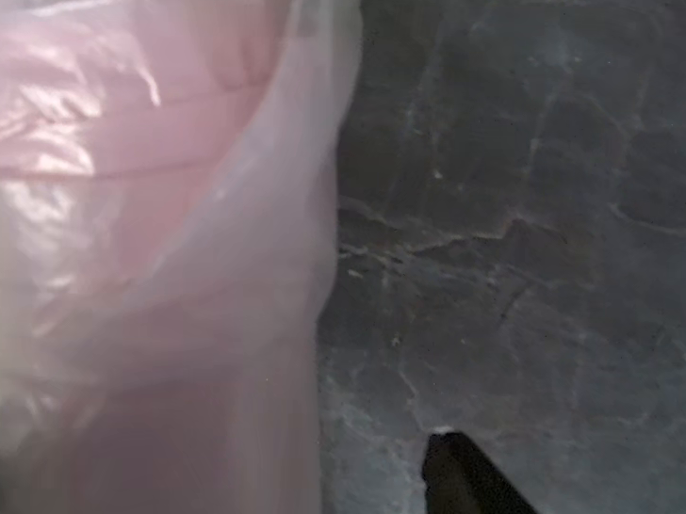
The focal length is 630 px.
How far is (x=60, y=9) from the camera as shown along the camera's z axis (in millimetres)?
58

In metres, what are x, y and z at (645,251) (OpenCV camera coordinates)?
(0.052, -0.003, 0.129)

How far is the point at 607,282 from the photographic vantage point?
131mm

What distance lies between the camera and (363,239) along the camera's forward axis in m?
0.122

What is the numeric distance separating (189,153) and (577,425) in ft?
0.334

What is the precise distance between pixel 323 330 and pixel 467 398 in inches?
1.18

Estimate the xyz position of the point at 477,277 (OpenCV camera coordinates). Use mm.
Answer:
(23, 2, 127)

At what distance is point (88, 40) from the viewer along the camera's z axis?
5.9cm

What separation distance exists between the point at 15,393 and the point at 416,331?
7.7 cm

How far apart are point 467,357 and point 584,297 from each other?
0.023 meters

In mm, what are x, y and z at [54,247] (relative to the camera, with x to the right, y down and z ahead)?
(-32, -1, 65)

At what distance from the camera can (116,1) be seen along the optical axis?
0.058 m

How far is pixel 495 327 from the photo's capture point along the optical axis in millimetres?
131

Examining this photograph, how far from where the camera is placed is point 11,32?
0.192ft

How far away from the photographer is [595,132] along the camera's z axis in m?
0.121

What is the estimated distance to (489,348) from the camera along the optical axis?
13.2cm
